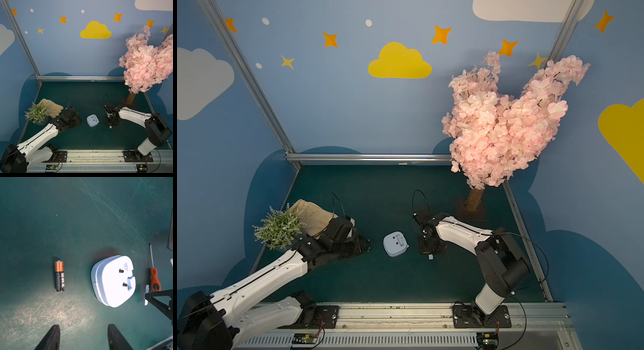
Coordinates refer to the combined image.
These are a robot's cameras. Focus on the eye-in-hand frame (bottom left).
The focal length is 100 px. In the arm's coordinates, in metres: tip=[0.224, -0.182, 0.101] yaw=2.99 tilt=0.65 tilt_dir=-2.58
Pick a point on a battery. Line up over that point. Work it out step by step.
Battery: pixel (59, 276)
Spot straight below the gripper: (59, 297)
Gap right in the picture ≈ -0.001 m
Gap up in the picture ≈ 0.036 m
Picture right, in the arm's axes = (cos(yaw), sin(yaw)) = (cos(2.99), sin(2.99)) = (-0.989, 0.151)
Picture up, in the arm's axes = (-sin(yaw), cos(yaw)) = (-0.151, -0.989)
Move = gap right · picture right + gap up · picture up = -0.001 · (-0.989, 0.151) + 0.036 · (-0.151, -0.989) = (-0.004, -0.036) m
Goal = tip + move = (0.224, -0.182) + (-0.004, -0.036) = (0.220, -0.218) m
Distance to move = √((-0.004)² + (-0.036)²) = 0.036 m
Lined up already (within 0.02 m)? 0.036 ≥ 0.02, so no
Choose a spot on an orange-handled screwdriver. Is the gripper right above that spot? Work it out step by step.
Orange-handled screwdriver: pixel (154, 280)
Spot straight below the gripper: (59, 297)
Gap right in the picture ≈ 0.288 m
Gap up in the picture ≈ 0.008 m
Picture right, in the arm's axes = (cos(yaw), sin(yaw)) = (cos(2.99), sin(2.99)) = (-0.989, 0.151)
Picture up, in the arm's axes = (-sin(yaw), cos(yaw)) = (-0.151, -0.989)
Move = gap right · picture right + gap up · picture up = 0.288 · (-0.989, 0.151) + 0.008 · (-0.151, -0.989) = (-0.286, 0.036) m
Goal = tip + move = (0.224, -0.182) + (-0.286, 0.036) = (-0.062, -0.146) m
Distance to move = √((-0.286)² + 0.036²) = 0.288 m
Lined up (within 0.02 m)? 0.288 ≥ 0.02, so no
